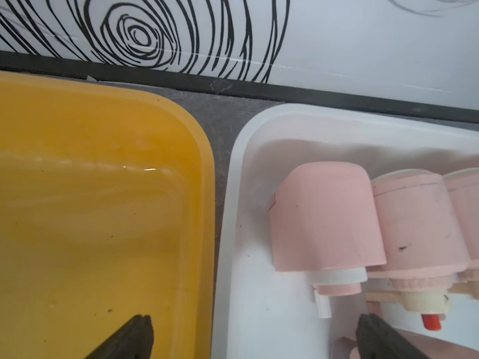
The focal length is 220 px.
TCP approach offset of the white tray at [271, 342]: 2 inches
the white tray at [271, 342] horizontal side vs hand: right
